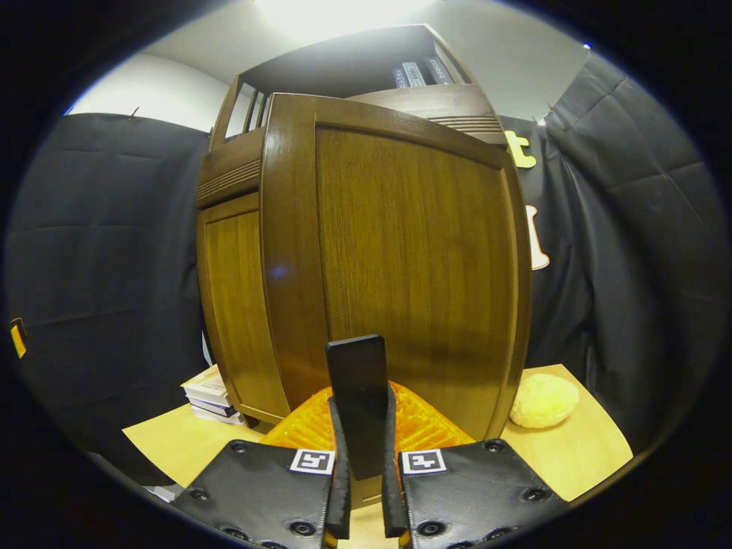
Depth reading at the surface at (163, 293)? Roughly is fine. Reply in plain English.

From the lens, the surface at (163, 293) is about 82 centimeters away.

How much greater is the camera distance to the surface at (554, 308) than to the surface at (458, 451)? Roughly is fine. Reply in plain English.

The surface at (554, 308) sits deeper in the scene than the surface at (458, 451), by 74 centimeters.

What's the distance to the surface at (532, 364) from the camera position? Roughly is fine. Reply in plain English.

Relative to the camera, the surface at (532, 364) sits at a depth of 82 centimeters.

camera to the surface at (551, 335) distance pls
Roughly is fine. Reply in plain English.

In this image, the depth of the surface at (551, 335) is roughly 79 centimeters.

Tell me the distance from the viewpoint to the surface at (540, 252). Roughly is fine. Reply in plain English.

Looking through the camera, the surface at (540, 252) is about 84 centimeters away.

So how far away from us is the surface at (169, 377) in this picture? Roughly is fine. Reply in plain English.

Relative to the camera, the surface at (169, 377) sits at a depth of 83 centimeters.

